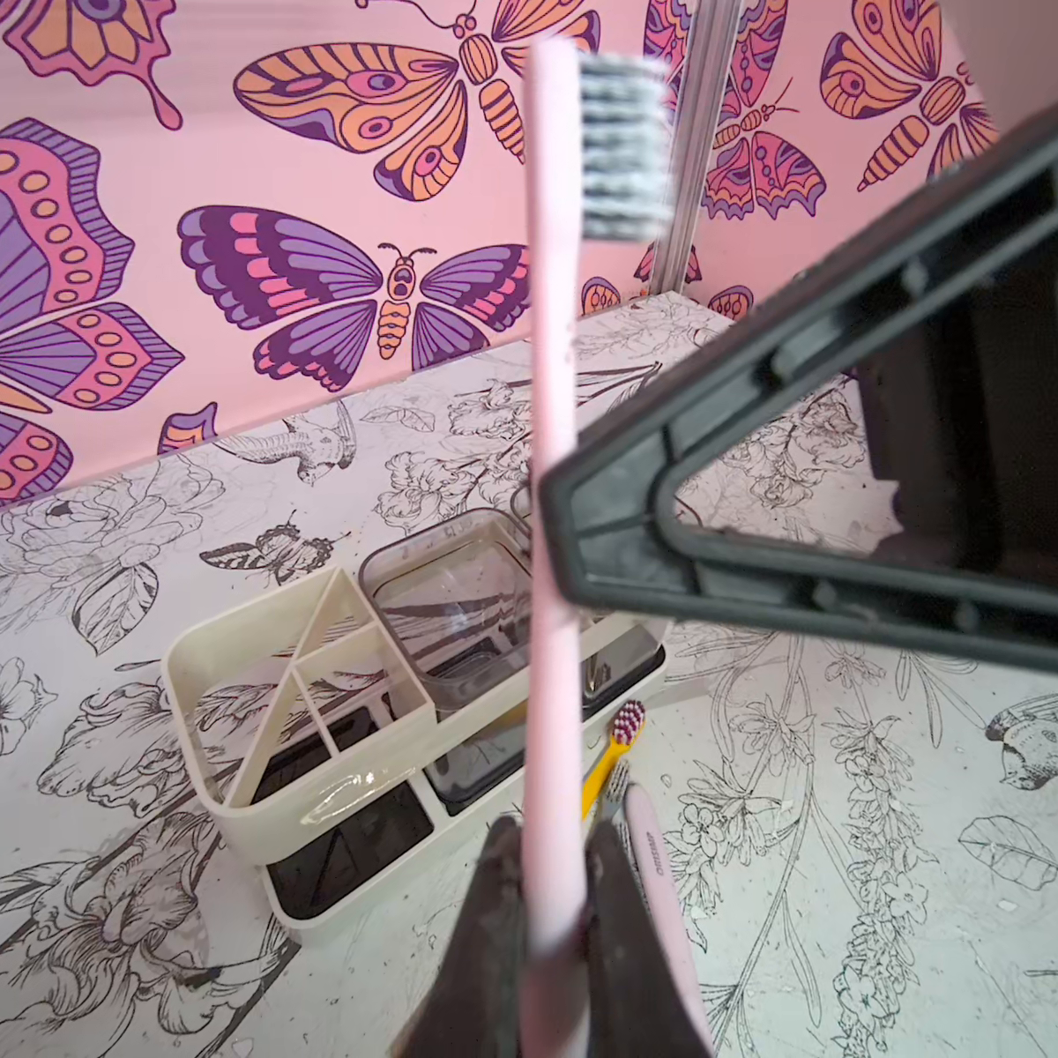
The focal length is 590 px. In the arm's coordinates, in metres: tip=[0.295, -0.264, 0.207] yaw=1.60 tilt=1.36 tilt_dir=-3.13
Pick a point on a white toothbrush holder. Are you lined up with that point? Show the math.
White toothbrush holder: at (215, 659)
Where the gripper would land, going straight down: (557, 853)
Offset right in the picture ≈ -0.124 m
Offset up in the picture ≈ 0.103 m
Picture right, in the arm's axes = (cos(yaw), sin(yaw)) = (cos(1.60), sin(1.60)) = (-0.029, 1.000)
Picture up, in the arm's axes = (-sin(yaw), cos(yaw)) = (-1.000, -0.029)
Move = offset right × picture right + offset up × picture up = -0.124 × (-0.029, 1.000) + 0.103 × (-1.000, -0.029) = (-0.099, -0.127) m
Goal = tip + move = (0.295, -0.264) + (-0.099, -0.127) = (0.196, -0.391) m
Length of the move = √((-0.099)² + (-0.127)²) = 0.161 m
Lined up (within 0.02 m)? 0.161 ≥ 0.02, so no
